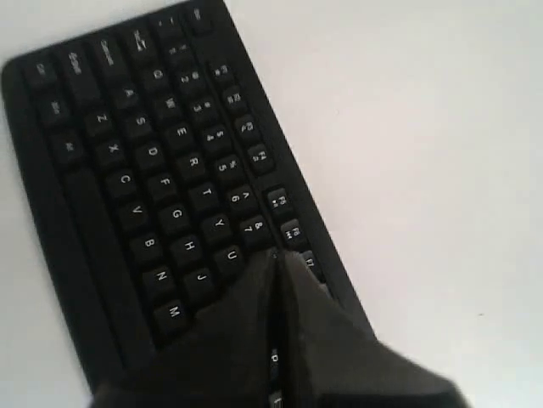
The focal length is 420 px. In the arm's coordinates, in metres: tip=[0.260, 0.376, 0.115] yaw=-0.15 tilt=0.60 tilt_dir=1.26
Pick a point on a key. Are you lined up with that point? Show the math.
Key: pixel (185, 250)
Spot straight below the gripper: (246, 295)
Gap right in the image ~ -0.034 m
Gap up in the image ~ 0.023 m
Image right, in the arm's axes = (cos(yaw), sin(yaw)) = (cos(-0.15), sin(-0.15)) = (0.989, -0.149)
Image up, in the arm's axes = (-sin(yaw), cos(yaw)) = (0.149, 0.989)
Move = gap right * image right + gap up * image up = -0.034 * (0.989, -0.149) + 0.023 * (0.149, 0.989) = (-0.030, 0.028) m
New position = tip + move = (0.260, 0.376) + (-0.030, 0.028) = (0.230, 0.404) m
Distance to move = sqrt((-0.030)**2 + 0.028**2) = 0.041 m
Lined up (within 0.02 m)? 0.041 >= 0.02, so no
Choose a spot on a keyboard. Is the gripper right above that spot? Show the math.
Keyboard: pixel (161, 173)
Spot straight below the gripper: (246, 295)
Gap right in the image ~ -0.049 m
Gap up in the image ~ 0.064 m
Image right, in the arm's axes = (cos(yaw), sin(yaw)) = (cos(-0.15), sin(-0.15)) = (0.989, -0.149)
Image up, in the arm's axes = (-sin(yaw), cos(yaw)) = (0.149, 0.989)
Move = gap right * image right + gap up * image up = -0.049 * (0.989, -0.149) + 0.064 * (0.149, 0.989) = (-0.039, 0.071) m
New position = tip + move = (0.260, 0.376) + (-0.039, 0.071) = (0.221, 0.447) m
Distance to move = sqrt((-0.039)**2 + 0.071**2) = 0.081 m
Lined up (within 0.02 m)? 0.081 >= 0.02, so no
